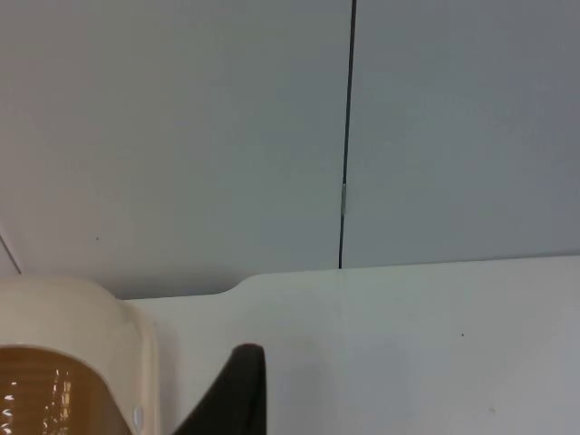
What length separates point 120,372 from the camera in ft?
1.31

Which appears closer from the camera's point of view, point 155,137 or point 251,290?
point 155,137

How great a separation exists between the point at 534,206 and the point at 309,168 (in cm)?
28.3

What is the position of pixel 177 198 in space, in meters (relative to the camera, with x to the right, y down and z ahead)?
(-0.126, -0.040, 0.624)

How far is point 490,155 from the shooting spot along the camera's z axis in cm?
60.8

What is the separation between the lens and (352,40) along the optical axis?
49.7cm

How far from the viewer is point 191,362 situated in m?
0.64

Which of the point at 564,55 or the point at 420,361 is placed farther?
the point at 420,361

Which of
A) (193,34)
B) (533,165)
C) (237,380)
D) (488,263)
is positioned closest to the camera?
(237,380)

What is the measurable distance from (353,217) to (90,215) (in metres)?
0.31

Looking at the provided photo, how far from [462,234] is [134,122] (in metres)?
0.41

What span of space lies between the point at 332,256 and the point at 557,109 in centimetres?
30.5

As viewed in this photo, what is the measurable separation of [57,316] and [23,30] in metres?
0.26

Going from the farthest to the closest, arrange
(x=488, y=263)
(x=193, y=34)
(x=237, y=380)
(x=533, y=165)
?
(x=488, y=263), (x=533, y=165), (x=193, y=34), (x=237, y=380)

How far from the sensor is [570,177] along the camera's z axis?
639 mm

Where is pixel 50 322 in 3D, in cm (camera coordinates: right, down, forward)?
(-15.7, 5.9, 36.7)

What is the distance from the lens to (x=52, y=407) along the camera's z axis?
0.35 meters

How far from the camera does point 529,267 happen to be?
2.383 ft

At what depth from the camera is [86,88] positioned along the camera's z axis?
518 millimetres

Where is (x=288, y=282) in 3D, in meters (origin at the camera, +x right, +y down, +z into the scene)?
(0.000, 0.064, 0.722)

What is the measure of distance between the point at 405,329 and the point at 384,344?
0.114 ft

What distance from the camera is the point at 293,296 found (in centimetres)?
70.3
